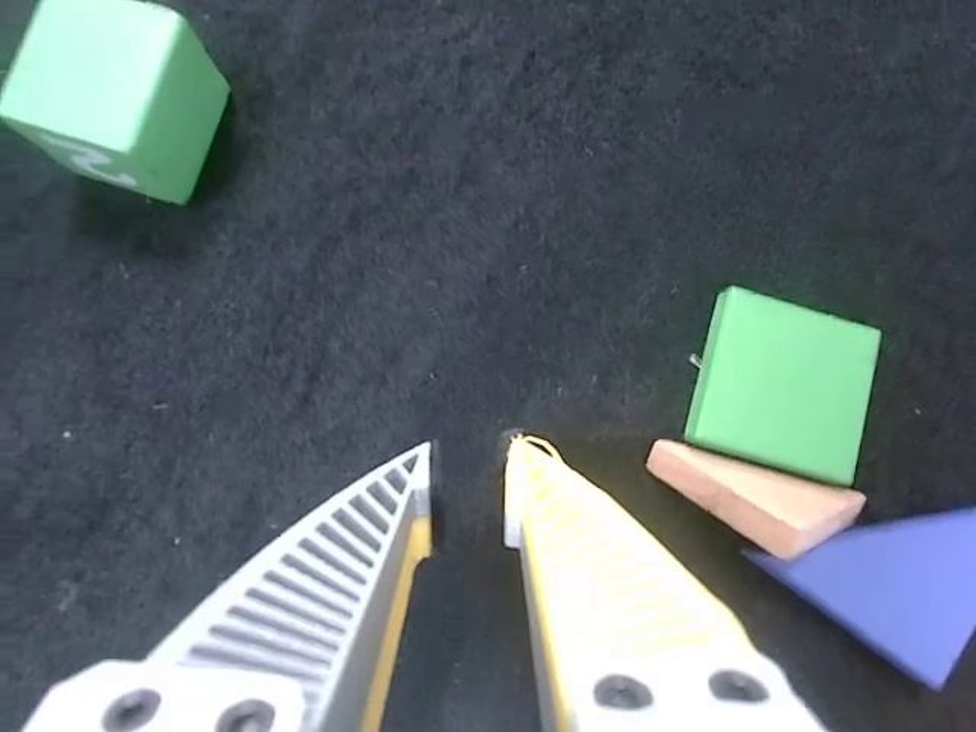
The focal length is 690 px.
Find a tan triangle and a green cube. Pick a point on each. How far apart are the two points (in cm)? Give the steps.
Tan triangle: at (760, 500), depth ≈ 13.9 cm
Green cube: at (115, 99), depth ≈ 12.5 cm
Gap across the image ≈ 14.3 cm
Depth gap = 13.9 - 12.5 = 1.4 cm
Distance = sqrt(gap across the image^2 + depth gap^2) = sqrt(14.3^2 + 1.4^2) = 14.4 cm
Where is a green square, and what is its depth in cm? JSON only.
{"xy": [783, 385], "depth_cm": 14.4}
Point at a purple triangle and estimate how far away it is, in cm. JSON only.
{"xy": [895, 587], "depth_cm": 14.0}
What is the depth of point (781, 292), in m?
0.153
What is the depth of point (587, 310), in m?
0.152
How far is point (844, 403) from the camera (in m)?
0.144
